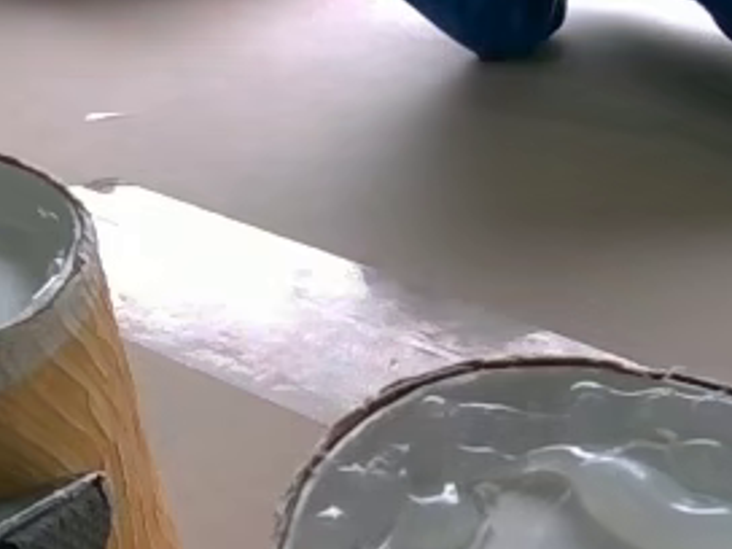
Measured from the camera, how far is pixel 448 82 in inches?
14.86

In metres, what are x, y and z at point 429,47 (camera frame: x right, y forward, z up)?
(0.024, 0.410, 0.084)

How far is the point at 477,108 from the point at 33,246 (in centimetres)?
25.6

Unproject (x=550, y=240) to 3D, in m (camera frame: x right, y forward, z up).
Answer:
(0.047, 0.276, 0.008)

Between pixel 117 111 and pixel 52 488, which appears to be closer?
pixel 52 488

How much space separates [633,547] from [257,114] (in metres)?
0.288

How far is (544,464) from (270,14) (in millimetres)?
384

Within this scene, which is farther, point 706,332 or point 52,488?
point 706,332

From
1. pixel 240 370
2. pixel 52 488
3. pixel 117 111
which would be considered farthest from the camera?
pixel 117 111

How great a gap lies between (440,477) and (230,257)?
0.190 metres

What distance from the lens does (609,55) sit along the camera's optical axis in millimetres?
405

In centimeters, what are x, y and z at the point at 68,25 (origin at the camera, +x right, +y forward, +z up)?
(-11.6, 42.9, 9.6)

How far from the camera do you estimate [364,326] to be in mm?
239

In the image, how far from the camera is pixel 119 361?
118 mm

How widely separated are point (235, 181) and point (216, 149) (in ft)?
0.078

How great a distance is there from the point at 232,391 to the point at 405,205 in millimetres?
95

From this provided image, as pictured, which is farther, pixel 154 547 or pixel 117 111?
pixel 117 111

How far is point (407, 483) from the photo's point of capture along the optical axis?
80 mm

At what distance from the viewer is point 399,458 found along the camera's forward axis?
3.23 inches

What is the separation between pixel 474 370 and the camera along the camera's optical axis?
0.089 meters

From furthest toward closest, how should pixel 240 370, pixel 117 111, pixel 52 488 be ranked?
pixel 117 111 → pixel 240 370 → pixel 52 488

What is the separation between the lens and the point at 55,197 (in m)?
0.121

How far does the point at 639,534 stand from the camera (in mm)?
77
